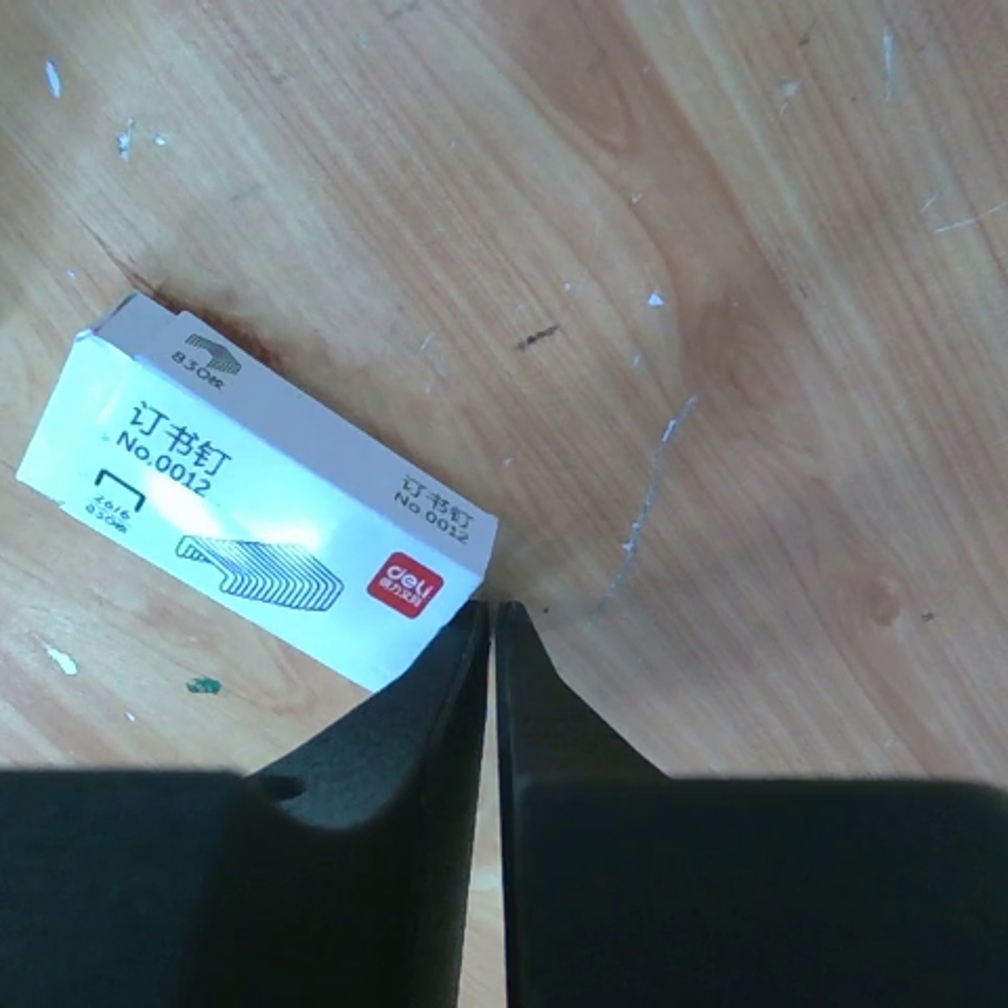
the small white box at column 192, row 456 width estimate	3.1 cm
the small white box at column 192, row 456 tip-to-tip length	6.0 cm
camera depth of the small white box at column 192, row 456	11.9 cm
